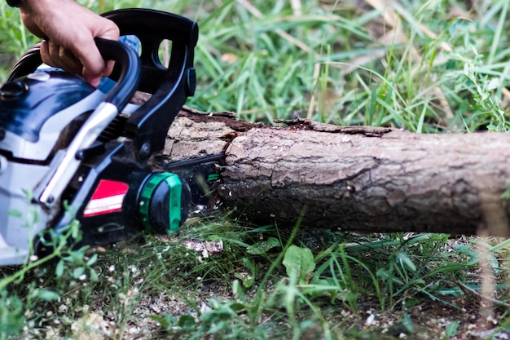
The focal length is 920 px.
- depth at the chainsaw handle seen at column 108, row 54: 101.3cm
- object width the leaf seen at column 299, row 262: 3.2cm
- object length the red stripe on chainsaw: 5.4cm
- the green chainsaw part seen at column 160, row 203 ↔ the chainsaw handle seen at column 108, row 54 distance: 18.5cm
